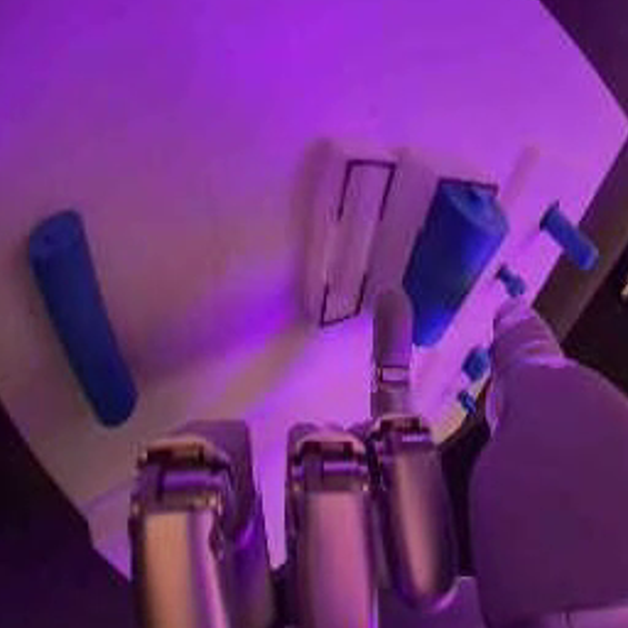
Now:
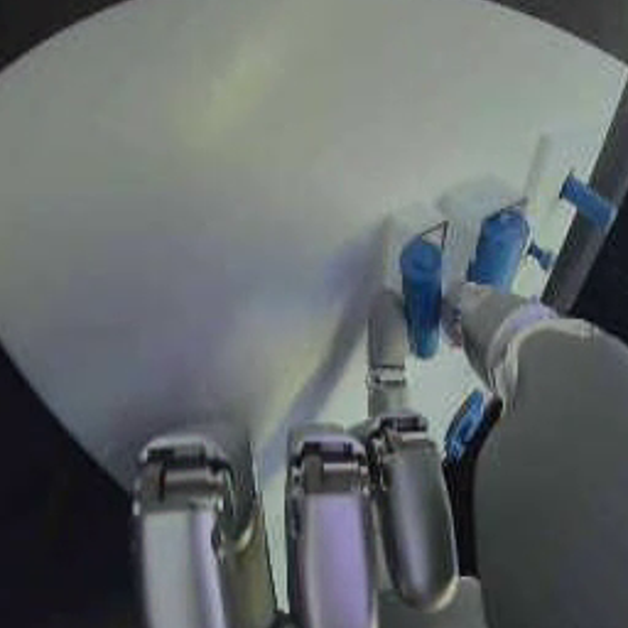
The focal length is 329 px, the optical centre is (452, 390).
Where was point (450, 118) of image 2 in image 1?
[433, 64]
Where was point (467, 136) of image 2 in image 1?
[450, 96]
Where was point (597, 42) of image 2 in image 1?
[604, 77]
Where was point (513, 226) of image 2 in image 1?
[485, 208]
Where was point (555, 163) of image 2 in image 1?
[543, 186]
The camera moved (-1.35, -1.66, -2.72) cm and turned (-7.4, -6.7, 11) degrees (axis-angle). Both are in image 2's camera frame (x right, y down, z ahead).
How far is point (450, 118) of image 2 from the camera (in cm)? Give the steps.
In image 1: (433, 64)
Lens distortion: too large to triangulate
Depth by eye ≈ 10.7 cm
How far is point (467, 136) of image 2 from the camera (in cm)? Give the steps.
In image 1: (450, 96)
Lens distortion: too large to triangulate
Depth by eye ≈ 12.0 cm
